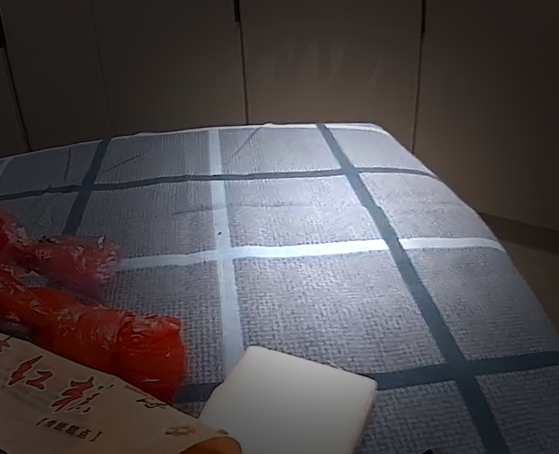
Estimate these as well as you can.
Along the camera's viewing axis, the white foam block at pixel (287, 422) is 16.2 cm out.
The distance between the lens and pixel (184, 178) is 38.3 cm.
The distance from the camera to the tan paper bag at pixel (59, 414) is 13.5 cm.
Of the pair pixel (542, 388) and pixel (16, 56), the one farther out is pixel (16, 56).
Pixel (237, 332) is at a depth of 23.9 cm.
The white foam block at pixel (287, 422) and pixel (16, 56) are 158.7 cm apart.
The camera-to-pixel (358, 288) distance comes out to 26.7 cm.
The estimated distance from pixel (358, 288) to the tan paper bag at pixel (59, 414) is 17.6 cm.
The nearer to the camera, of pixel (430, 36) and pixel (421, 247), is pixel (421, 247).
